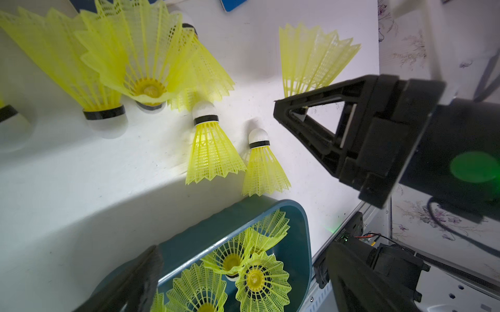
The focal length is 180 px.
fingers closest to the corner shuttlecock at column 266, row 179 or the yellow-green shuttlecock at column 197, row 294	the corner shuttlecock
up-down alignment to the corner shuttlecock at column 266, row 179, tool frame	down by 2.9 cm
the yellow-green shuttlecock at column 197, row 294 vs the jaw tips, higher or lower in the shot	lower
